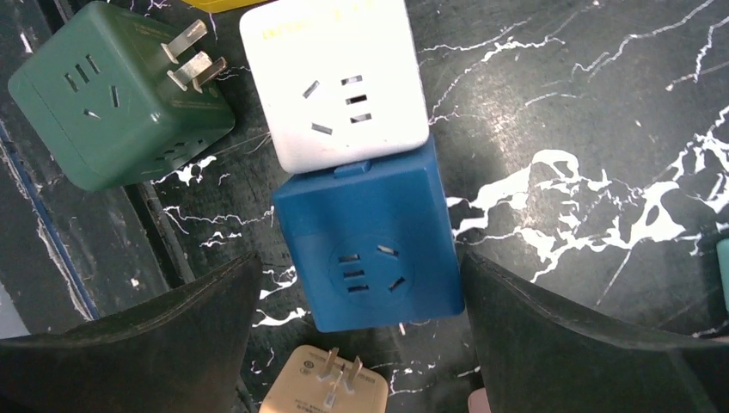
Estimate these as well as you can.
The socket at (330, 49) sits 8 cm from the gripper's fingertips.
Laterally, the metal prong at (193, 33) lies away from the gripper tips by 7 cm left.
Looking down the gripper's axis, the fingertips are behind the metal prong at (193, 33) by 8 cm.
